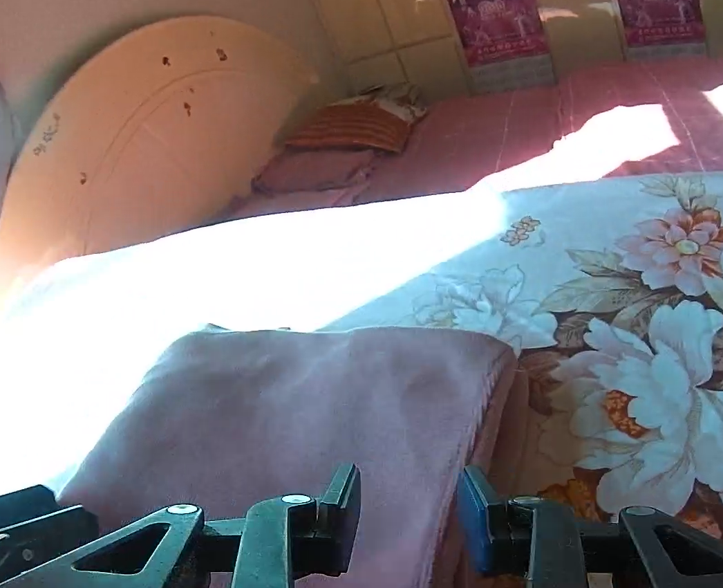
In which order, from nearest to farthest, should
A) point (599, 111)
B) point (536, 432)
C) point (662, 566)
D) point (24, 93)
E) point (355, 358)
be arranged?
point (662, 566), point (536, 432), point (355, 358), point (24, 93), point (599, 111)

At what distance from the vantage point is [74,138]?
1.040 meters

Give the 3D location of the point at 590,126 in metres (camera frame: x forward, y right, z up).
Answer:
(1.134, 0.547, 0.424)

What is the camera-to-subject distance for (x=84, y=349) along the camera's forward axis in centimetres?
48.5

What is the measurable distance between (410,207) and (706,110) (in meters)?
1.054

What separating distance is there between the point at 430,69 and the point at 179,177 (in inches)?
56.57

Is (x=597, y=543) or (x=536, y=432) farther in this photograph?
(x=536, y=432)

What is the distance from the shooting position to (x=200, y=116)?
1.438 metres

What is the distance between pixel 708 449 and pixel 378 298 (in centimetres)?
24.5

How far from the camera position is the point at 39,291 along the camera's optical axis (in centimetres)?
63.6

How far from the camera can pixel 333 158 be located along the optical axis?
5.214ft

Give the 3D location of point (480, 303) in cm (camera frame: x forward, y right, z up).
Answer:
(32.6, 7.6, -0.5)

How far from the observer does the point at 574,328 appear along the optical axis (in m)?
0.277

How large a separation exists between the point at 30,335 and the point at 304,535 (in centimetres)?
61.1

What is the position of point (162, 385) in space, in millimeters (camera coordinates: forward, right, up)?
(277, -114, -49)

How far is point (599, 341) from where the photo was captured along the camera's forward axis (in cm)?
26.1

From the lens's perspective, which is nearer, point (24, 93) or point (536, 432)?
point (536, 432)

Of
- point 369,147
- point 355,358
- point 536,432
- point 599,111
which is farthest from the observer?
point 369,147

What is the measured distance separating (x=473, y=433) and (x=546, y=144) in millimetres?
1225

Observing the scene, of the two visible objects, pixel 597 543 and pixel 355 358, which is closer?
pixel 597 543

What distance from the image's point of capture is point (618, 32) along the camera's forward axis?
74.37 inches

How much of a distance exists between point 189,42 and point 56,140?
1.982 ft

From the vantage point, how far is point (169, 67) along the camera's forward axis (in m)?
1.327
